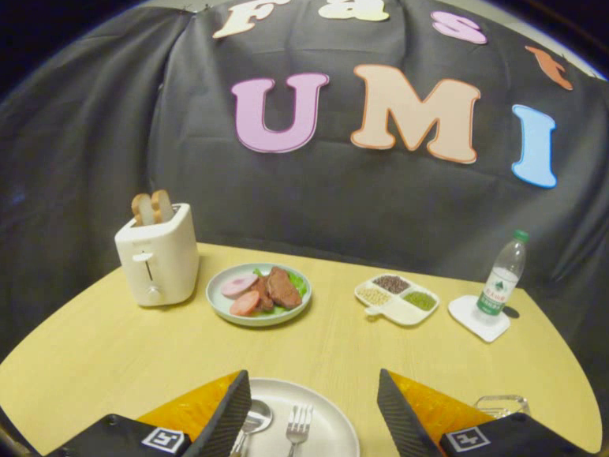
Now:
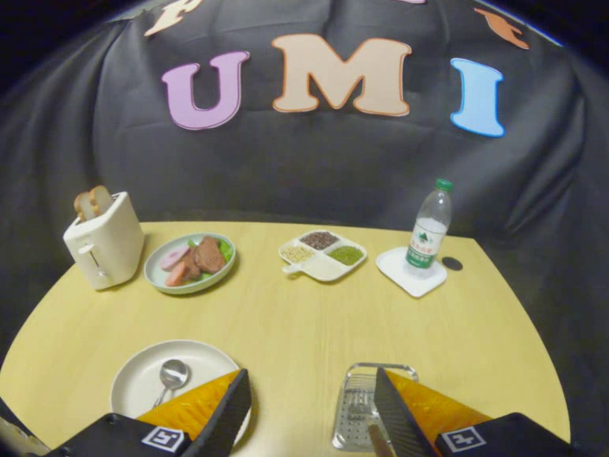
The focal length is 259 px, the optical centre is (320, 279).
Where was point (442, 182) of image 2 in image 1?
[520, 233]
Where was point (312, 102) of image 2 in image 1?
[389, 140]
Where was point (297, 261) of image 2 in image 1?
[376, 303]
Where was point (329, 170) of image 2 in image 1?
[399, 214]
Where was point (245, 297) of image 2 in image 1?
[325, 336]
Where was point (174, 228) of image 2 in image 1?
[233, 254]
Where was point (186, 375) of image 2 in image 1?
[270, 418]
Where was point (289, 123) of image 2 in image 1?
[362, 159]
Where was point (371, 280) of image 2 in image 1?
[445, 326]
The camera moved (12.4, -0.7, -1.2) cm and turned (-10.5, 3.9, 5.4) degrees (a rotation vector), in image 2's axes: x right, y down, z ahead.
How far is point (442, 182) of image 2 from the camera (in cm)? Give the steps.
In image 1: (520, 233)
Lens distortion: too large to triangulate
Depth ≈ 38.5 cm
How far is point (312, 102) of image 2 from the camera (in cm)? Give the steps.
In image 1: (389, 140)
Lens distortion: too large to triangulate
Depth ≈ 51.1 cm
